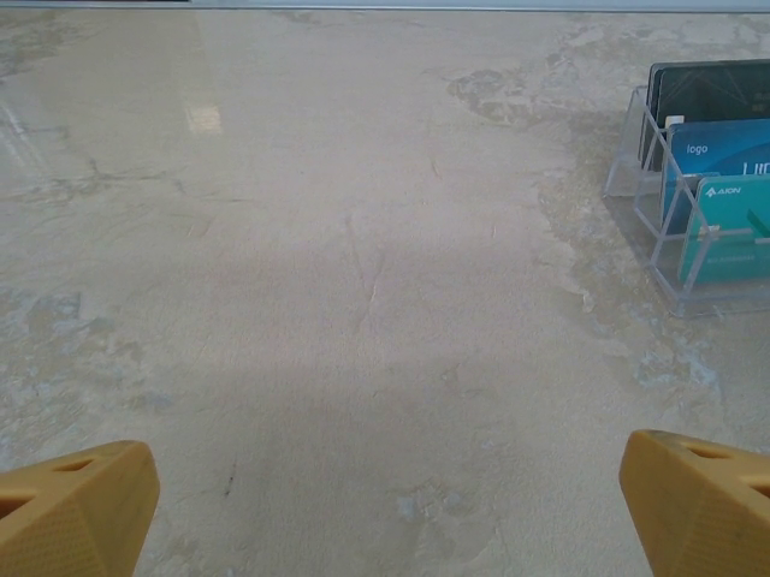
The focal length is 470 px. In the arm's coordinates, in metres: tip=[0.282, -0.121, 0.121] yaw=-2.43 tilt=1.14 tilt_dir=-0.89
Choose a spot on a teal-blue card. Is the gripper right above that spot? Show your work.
Teal-blue card: at (734, 203)
Where the gripper would land: (367, 553)
Offset right in the image ≈ 0.183 m
Offset up in the image ≈ 0.151 m
Image right, in the arm's axes = (cos(yaw), sin(yaw)) = (cos(-2.43), sin(-2.43)) = (-0.757, -0.653)
Image up, in the arm's axes = (-sin(yaw), cos(yaw)) = (0.653, -0.757)
Move = offset right * image right + offset up * image up = 0.183 * (-0.757, -0.653) + 0.151 * (0.653, -0.757) = (-0.040, -0.234) m
Target = tip + move = (0.282, -0.121) + (-0.040, -0.234) = (0.242, -0.355) m
Length of the move = sqrt((-0.040)^2 + (-0.234)^2) = 0.237 m
Lined up (within 0.02 m)? 0.237 >= 0.02, so no
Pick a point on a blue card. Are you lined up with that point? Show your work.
Blue card: at (728, 147)
Where the gripper would land: (367, 553)
Offset right in the image ≈ 0.188 m
Offset up in the image ≈ 0.184 m
Image right, in the arm's axes = (cos(yaw), sin(yaw)) = (cos(-2.43), sin(-2.43)) = (-0.757, -0.653)
Image up, in the arm's axes = (-sin(yaw), cos(yaw)) = (0.653, -0.757)
Move = offset right * image right + offset up * image up = 0.188 * (-0.757, -0.653) + 0.184 * (0.653, -0.757) = (-0.022, -0.262) m
Target = tip + move = (0.282, -0.121) + (-0.022, -0.262) = (0.260, -0.383) m
Length of the move = sqrt((-0.022)^2 + (-0.262)^2) = 0.263 m
Lined up (within 0.02 m)? 0.263 >= 0.02, so no
